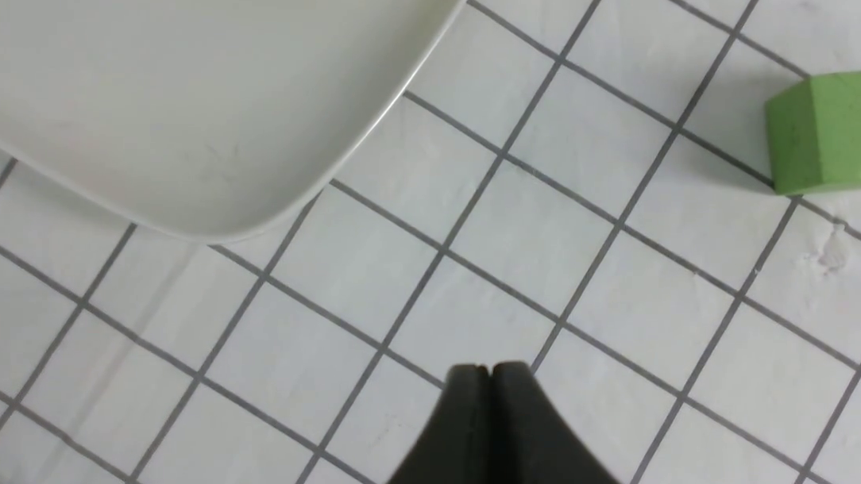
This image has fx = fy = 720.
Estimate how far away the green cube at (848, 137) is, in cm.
22.5
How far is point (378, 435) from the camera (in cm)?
24.9
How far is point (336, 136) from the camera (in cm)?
24.2
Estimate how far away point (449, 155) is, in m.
0.257
